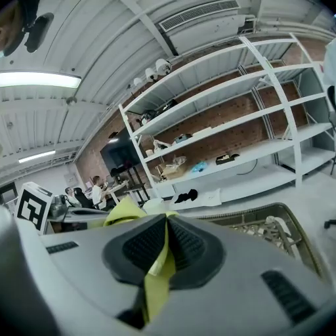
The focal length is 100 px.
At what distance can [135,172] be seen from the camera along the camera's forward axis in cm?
199.8

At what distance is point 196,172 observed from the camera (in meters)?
1.19

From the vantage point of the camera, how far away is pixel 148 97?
122.5 cm

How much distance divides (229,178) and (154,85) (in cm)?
177.9

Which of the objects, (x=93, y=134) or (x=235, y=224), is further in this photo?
(x=93, y=134)

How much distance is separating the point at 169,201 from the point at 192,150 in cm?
115.8

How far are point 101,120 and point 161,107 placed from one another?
170.6 cm

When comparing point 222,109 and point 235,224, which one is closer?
point 235,224

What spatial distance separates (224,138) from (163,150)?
3.432ft

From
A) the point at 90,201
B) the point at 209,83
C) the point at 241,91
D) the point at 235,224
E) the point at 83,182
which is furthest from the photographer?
the point at 83,182

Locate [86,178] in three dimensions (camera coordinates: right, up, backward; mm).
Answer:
(-3597, -481, -3619)

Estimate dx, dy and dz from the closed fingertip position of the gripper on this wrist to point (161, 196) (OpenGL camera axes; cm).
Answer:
(-13.5, -59.4, -207.8)

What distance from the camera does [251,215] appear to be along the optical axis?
0.886ft

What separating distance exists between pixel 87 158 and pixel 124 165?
260.2 centimetres

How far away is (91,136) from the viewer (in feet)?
8.46

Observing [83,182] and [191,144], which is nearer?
[191,144]

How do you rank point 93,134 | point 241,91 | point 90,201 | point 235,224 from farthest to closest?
point 93,134 → point 90,201 → point 241,91 → point 235,224

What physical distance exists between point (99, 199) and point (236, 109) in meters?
3.05

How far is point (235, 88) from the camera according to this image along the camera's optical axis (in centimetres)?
89.7

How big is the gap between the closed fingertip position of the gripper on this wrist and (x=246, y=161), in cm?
119.4

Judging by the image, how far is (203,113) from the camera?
58.46 inches

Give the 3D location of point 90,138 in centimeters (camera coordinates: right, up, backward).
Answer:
(-248.8, 95.6, -261.4)

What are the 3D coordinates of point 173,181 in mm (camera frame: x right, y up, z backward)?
(75, -192, -1330)

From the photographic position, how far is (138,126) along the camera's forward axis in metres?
2.00

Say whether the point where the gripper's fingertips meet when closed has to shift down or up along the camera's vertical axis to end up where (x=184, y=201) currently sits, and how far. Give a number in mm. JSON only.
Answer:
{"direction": "down", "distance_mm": 466}

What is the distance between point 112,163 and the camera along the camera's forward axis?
6.579 feet

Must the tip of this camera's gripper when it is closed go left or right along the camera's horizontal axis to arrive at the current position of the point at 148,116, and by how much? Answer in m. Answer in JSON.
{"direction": "left", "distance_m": 0.264}
